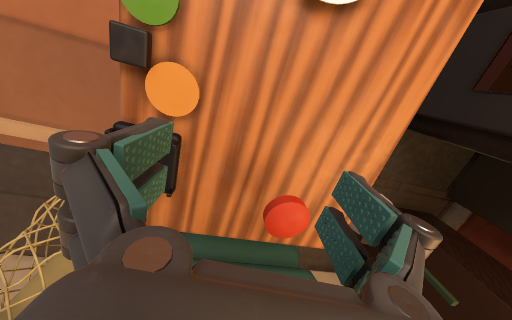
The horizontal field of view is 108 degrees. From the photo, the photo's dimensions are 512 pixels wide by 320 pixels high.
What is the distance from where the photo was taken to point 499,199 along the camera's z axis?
1.29 meters

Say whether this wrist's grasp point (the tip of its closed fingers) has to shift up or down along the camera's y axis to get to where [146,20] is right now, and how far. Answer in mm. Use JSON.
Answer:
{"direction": "up", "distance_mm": 228}

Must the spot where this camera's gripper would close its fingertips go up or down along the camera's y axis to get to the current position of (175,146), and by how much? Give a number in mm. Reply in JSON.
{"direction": "up", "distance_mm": 39}

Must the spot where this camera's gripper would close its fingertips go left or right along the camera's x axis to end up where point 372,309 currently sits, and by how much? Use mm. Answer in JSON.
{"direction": "right", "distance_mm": 26}

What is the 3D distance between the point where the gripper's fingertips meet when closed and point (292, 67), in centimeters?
29.0

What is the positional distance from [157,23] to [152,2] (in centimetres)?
2.6

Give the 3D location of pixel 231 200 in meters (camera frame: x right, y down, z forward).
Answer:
(-0.059, 0.097, 0.452)

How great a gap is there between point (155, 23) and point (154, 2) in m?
0.03

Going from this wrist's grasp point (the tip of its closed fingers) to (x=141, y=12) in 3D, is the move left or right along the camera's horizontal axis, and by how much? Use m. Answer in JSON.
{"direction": "left", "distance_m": 0.171}

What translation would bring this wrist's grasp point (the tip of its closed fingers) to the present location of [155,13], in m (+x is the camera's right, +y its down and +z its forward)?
(-0.151, -0.237, 0.157)

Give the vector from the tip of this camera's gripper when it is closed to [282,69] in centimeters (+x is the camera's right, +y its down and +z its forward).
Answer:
(5.0, -17.9, 21.4)

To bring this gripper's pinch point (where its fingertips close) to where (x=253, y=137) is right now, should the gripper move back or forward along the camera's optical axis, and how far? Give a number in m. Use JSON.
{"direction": "forward", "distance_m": 0.262}

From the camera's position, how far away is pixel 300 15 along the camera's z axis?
1.018ft

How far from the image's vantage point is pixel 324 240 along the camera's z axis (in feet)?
0.42

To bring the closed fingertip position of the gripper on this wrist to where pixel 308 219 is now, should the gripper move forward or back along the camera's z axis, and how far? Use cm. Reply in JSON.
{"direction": "forward", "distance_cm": 23.3}

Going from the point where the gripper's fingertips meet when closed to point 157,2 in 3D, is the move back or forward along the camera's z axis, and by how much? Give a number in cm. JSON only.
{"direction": "forward", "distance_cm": 15.2}

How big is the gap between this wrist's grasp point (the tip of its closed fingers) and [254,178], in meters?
0.30

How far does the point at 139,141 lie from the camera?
8.0 centimetres

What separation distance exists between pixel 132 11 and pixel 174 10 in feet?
0.20

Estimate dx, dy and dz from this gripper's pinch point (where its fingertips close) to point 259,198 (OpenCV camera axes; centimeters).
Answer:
(1.1, 8.0, 32.9)
